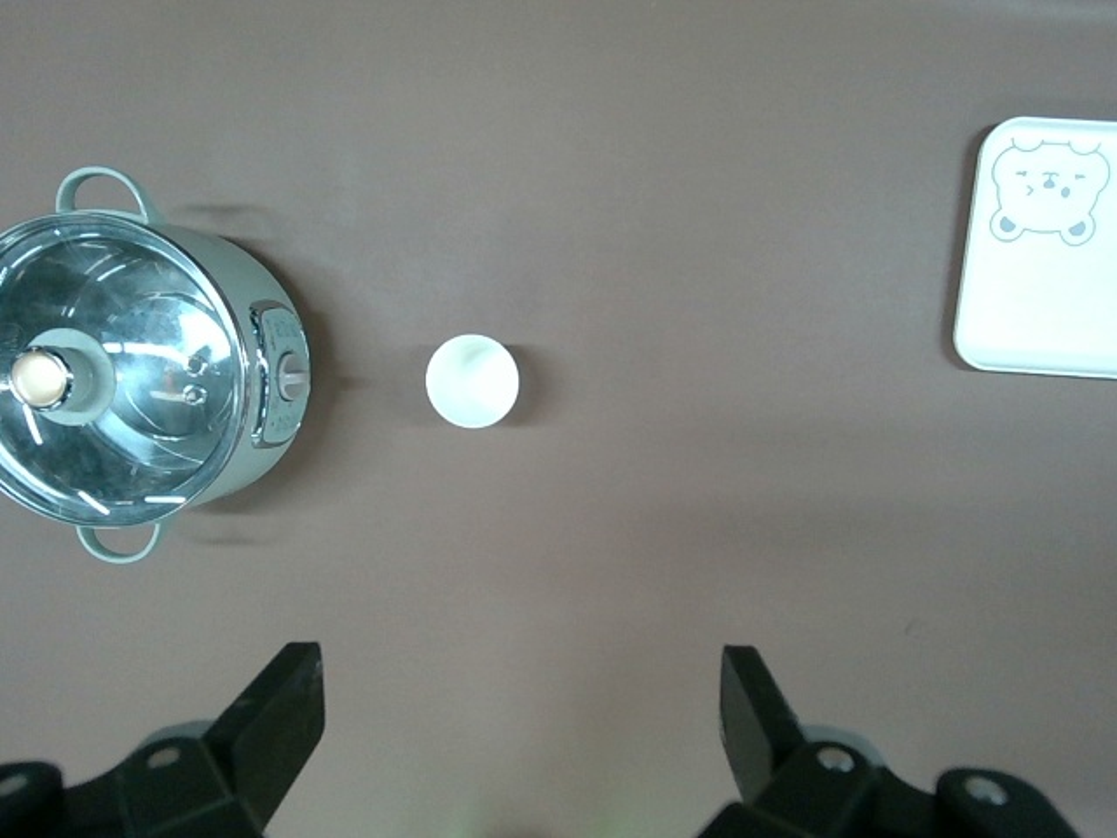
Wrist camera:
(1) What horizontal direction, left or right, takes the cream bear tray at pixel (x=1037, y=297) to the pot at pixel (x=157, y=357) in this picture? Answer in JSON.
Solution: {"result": "left"}
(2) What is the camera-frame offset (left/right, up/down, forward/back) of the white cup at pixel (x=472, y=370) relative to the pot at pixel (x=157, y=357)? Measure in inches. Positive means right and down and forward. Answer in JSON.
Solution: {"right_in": 11.0, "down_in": 0.6, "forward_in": -1.0}
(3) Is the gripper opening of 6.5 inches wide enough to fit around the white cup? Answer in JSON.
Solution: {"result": true}
